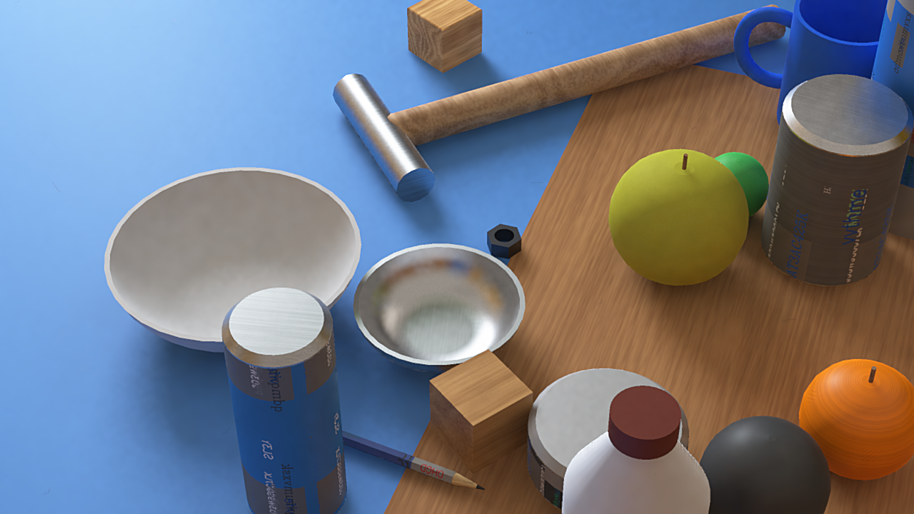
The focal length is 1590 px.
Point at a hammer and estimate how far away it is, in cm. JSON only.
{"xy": [520, 96], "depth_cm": 106.7}
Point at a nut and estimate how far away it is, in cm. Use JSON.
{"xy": [505, 235], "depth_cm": 99.0}
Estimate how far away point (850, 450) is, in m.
0.819
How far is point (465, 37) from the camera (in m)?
1.116
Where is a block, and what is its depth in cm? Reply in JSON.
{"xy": [480, 410], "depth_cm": 83.8}
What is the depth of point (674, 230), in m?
0.911
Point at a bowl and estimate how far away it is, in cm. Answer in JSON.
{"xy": [228, 249], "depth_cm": 98.2}
